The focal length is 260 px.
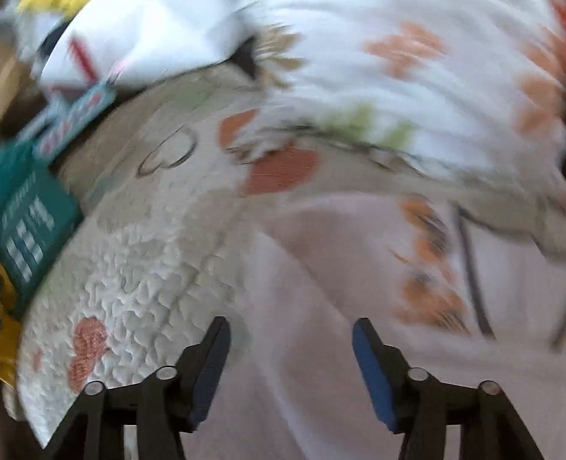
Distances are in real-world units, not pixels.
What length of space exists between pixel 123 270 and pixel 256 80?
45.5 cm

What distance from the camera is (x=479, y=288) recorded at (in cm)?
17.4

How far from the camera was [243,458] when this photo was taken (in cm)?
13.5

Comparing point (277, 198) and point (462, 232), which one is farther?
point (277, 198)

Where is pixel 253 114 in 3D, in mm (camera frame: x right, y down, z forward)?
(-49, -192, 403)

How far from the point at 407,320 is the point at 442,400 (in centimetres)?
13.9

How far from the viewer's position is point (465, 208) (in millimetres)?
225

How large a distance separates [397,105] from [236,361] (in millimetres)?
301

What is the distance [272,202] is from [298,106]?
0.142 m

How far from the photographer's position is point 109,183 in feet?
1.247

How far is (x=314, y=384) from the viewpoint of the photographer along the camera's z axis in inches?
6.37

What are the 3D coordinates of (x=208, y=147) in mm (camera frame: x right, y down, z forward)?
(-112, -126, 371)

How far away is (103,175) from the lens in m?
0.397

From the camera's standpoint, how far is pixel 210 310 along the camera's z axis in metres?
0.223

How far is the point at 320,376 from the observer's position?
165 mm

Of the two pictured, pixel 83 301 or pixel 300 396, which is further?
pixel 83 301

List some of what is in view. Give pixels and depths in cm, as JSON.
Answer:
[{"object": "pale pink garment", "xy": [337, 301], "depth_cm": 20.4}]

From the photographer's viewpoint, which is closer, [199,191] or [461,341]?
[461,341]
